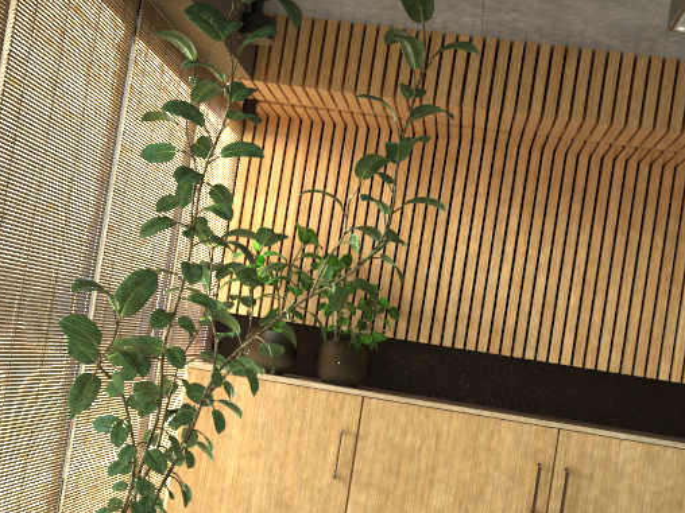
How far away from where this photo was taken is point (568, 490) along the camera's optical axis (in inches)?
295

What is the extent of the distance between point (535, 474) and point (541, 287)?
1351mm

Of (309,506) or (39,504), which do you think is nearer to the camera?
(39,504)

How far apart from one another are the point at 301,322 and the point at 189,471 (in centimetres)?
134

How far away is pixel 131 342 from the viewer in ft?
17.1

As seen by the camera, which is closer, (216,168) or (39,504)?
(39,504)

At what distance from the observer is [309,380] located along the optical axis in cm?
797

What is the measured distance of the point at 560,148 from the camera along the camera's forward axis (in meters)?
8.12

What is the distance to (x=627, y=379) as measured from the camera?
8312 millimetres

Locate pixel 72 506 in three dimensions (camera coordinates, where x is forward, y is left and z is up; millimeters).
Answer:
(5770, 1326, -1232)

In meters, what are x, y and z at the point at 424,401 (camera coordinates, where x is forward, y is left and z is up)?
(7.61, -0.51, -0.92)

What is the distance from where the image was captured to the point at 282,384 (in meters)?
7.72

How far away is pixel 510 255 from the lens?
8.25 metres

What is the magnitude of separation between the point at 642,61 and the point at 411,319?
2321 mm

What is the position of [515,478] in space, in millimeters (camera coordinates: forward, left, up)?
(7534, -1081, -1394)

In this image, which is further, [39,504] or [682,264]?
[682,264]

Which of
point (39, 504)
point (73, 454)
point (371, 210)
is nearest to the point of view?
point (39, 504)

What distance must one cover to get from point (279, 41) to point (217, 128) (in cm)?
74

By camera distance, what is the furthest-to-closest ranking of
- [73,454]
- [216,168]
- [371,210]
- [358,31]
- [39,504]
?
[371,210]
[216,168]
[358,31]
[73,454]
[39,504]

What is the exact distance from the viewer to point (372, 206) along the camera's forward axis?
837 cm

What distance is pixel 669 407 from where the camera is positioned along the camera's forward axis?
27.1ft

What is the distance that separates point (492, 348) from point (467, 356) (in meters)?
0.27

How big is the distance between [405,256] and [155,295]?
199 centimetres
